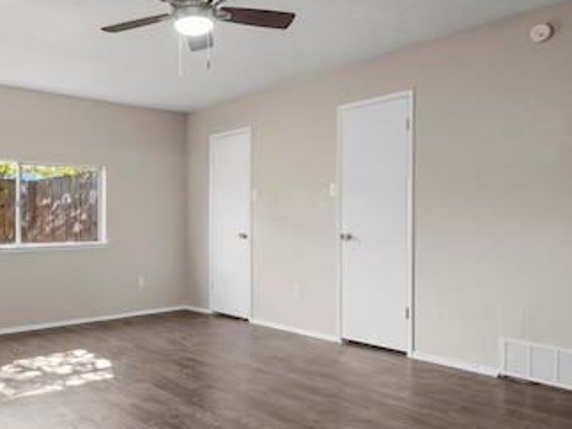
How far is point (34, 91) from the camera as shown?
5.11 meters

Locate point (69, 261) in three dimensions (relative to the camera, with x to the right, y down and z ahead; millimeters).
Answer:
(-2368, 515, 5417)

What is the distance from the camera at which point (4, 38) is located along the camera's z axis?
360cm

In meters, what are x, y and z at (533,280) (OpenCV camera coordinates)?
(1.64, 0.45, 3.97)

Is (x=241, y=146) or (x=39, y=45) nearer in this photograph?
(x=39, y=45)

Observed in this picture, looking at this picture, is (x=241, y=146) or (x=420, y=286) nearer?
(x=420, y=286)

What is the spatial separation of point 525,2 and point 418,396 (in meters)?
2.64

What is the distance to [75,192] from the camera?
5.64 metres

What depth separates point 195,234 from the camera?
6469 mm

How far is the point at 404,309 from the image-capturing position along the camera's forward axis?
15.2 feet

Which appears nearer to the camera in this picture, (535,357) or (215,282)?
(535,357)

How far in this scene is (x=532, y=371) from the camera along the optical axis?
3969 millimetres

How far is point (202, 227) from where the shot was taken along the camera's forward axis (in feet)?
20.9

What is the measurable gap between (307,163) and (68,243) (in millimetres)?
2704

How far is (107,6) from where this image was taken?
3170 mm

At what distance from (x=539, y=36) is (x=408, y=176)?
1.33 metres

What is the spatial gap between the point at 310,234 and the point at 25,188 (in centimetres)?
298

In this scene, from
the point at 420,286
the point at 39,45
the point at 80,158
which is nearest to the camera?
the point at 39,45

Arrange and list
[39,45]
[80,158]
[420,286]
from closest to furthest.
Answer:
[39,45]
[420,286]
[80,158]

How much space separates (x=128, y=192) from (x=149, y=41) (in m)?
2.50

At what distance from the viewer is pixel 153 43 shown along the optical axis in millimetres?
3911

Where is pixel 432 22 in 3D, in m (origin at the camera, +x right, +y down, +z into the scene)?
(1.00, -1.37, 3.97)

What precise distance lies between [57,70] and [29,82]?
60cm
